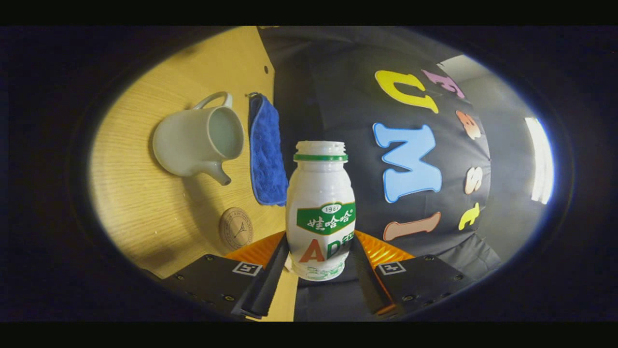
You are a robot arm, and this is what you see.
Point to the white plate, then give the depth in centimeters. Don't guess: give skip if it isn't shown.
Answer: skip
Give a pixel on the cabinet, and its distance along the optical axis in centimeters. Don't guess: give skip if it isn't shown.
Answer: skip
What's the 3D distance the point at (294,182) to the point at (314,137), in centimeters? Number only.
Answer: 41.7
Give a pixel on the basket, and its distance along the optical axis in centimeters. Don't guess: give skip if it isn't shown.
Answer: skip
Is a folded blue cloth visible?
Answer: yes
